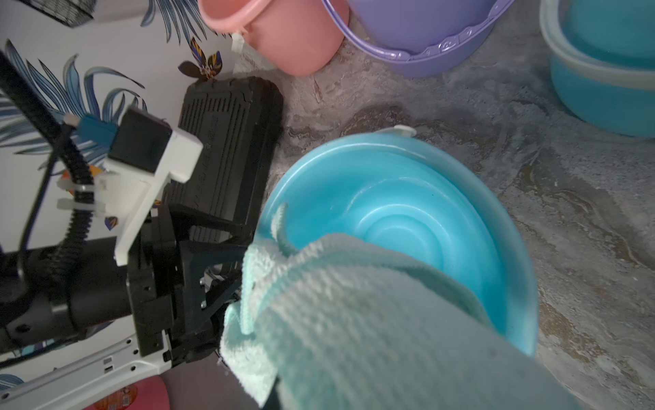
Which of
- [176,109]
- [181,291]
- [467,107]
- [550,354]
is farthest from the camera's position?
[176,109]

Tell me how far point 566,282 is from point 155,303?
39.7cm

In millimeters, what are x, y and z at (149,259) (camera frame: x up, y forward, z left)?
(-39, 167, 124)

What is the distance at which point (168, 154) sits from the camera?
0.156 metres

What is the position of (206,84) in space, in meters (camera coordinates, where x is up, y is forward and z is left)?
(0.266, 0.557, 0.275)

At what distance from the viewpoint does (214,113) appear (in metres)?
0.526

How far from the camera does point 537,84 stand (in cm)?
27.9

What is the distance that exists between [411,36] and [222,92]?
1.372 feet

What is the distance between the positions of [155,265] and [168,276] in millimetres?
13

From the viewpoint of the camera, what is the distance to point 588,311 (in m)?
0.237

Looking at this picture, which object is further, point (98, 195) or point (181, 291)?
point (181, 291)

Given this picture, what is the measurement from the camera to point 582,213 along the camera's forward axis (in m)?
0.247

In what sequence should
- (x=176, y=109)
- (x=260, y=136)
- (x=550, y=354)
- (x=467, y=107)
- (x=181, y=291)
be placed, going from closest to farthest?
1. (x=181, y=291)
2. (x=550, y=354)
3. (x=467, y=107)
4. (x=260, y=136)
5. (x=176, y=109)

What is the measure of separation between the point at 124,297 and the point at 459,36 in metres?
0.386

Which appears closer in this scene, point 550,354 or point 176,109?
point 550,354

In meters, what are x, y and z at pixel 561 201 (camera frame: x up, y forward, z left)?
(0.001, 0.257, -0.273)

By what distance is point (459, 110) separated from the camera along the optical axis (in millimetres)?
321

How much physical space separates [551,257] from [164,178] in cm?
38.8

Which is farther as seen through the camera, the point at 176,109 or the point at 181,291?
the point at 176,109

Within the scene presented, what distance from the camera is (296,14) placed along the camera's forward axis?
0.328m

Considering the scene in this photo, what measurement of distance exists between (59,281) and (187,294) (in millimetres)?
74

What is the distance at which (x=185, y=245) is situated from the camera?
0.178 meters

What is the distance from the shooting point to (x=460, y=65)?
0.326 metres
